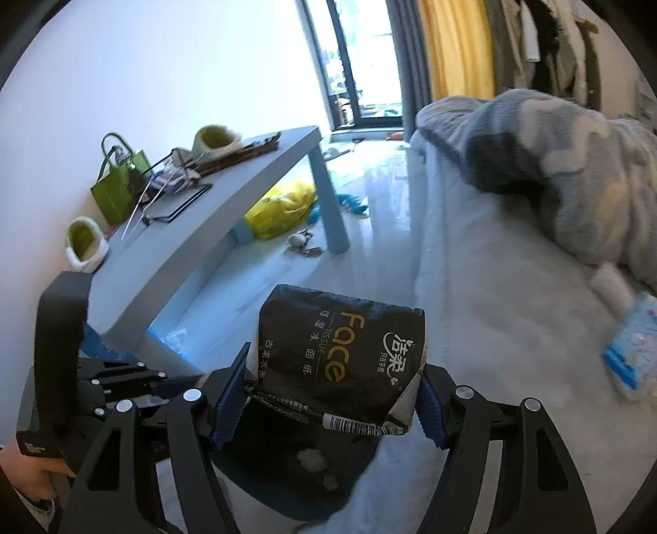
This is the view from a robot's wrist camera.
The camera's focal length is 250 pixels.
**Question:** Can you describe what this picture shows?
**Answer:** A black gripper holds a dark packet printed with the word Face over the edge of a bed, with a low desk, a yellow bag on a shiny floor and hanging clothes beyond.

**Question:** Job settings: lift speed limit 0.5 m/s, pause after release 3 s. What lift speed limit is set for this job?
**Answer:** 0.5 m/s

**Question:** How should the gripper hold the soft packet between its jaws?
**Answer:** Gently, without crushing it

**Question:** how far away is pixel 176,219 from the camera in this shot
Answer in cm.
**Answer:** ~38.3 cm

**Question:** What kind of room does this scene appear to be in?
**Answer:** It appears to be a bedroom, with a bed, hanging clothes and a window.

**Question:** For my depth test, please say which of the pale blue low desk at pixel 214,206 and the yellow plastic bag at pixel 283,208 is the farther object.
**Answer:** the yellow plastic bag

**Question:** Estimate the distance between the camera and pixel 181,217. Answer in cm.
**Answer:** ~37.7 cm

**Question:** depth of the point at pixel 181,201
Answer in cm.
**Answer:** ~42.5 cm

